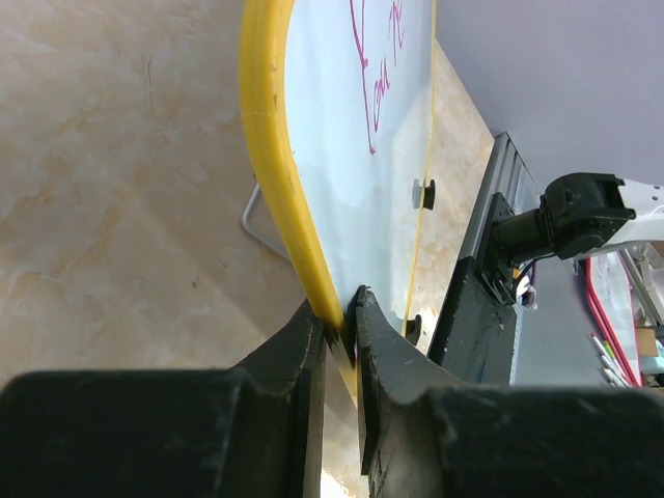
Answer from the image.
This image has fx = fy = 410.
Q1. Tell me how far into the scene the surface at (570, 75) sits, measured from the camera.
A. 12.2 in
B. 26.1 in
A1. B

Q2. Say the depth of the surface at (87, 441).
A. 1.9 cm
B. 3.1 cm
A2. B

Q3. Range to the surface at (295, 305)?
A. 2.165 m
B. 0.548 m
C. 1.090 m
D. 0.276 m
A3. D

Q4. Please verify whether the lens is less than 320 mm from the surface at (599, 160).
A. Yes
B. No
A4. B

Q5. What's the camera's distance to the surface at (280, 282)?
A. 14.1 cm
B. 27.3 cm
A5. B

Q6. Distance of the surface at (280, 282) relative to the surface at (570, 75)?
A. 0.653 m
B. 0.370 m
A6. A

